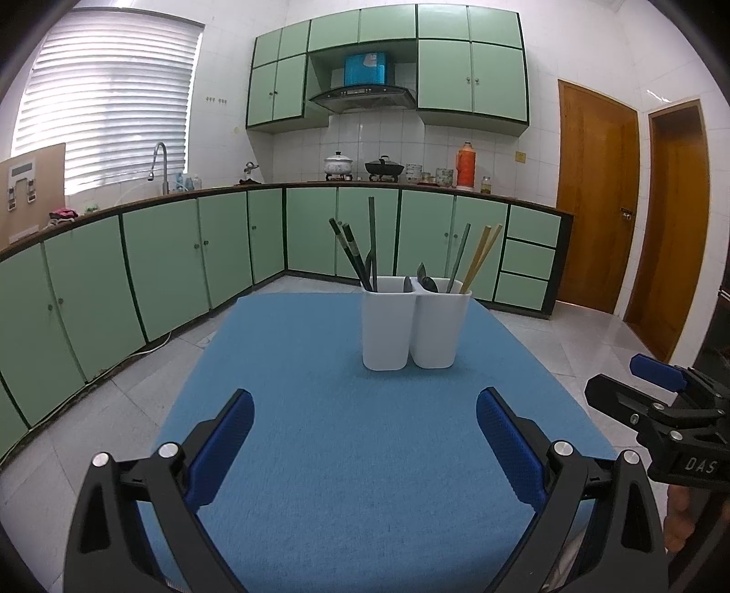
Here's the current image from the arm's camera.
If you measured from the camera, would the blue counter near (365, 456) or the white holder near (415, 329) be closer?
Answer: blue counter
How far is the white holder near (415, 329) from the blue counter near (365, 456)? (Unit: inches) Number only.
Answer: 7.5
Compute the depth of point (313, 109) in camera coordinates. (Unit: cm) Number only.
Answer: 189.3
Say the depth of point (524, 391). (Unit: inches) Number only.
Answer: 14.1
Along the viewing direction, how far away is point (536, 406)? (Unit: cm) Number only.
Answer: 32.7
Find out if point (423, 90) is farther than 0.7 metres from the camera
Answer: yes
